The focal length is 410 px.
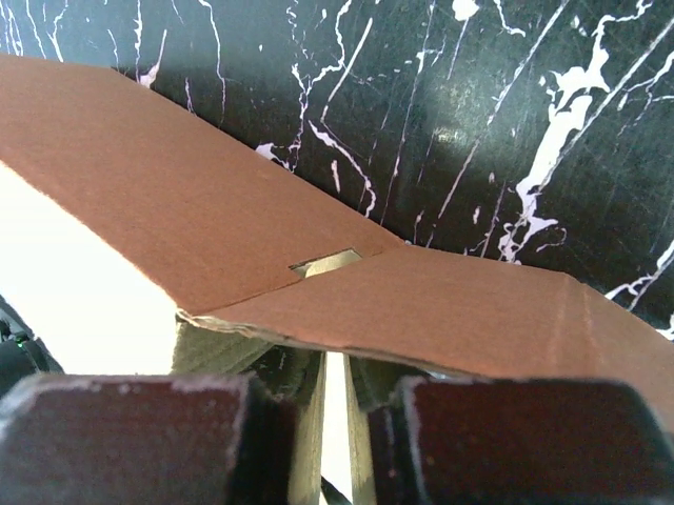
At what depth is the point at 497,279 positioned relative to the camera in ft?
0.347

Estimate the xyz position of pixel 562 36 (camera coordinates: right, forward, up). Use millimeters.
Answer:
(54, 99, 54)

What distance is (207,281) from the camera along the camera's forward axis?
0.080m

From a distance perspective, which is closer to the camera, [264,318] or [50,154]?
[264,318]

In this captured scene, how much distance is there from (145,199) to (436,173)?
8.3 centimetres

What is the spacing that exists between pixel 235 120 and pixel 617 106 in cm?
13.2

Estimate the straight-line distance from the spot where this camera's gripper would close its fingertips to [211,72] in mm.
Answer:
110

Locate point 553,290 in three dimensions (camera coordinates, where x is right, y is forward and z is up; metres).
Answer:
(0.052, 0.101, -0.008)

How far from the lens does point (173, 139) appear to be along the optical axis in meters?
0.144

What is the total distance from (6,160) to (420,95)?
10.9 centimetres

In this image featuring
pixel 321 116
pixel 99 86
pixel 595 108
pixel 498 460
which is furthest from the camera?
pixel 99 86

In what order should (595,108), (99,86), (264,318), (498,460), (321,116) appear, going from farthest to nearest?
(99,86) → (321,116) → (595,108) → (264,318) → (498,460)

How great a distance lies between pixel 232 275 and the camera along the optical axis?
8.5 centimetres

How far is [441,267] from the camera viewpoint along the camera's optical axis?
0.371 ft

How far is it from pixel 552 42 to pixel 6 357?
1.558 ft

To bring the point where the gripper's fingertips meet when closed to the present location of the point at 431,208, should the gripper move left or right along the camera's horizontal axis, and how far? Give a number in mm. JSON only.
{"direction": "right", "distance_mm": 31}

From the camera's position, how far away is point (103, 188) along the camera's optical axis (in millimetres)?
97

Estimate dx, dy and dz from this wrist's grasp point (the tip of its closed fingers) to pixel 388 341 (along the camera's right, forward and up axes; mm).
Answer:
(10, -81, 5)

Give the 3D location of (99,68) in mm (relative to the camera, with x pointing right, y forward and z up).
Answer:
(-112, 189, 87)

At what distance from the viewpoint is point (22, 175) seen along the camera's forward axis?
0.302ft

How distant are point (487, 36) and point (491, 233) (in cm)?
5.4

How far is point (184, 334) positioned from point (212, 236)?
0.094ft

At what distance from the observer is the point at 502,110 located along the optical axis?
0.367 ft

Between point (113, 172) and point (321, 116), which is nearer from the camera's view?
point (113, 172)

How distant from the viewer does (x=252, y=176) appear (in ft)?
0.457

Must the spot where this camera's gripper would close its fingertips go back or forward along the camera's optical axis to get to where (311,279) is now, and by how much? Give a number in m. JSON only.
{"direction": "back", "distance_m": 0.055}

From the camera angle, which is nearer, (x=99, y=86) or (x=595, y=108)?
(x=595, y=108)
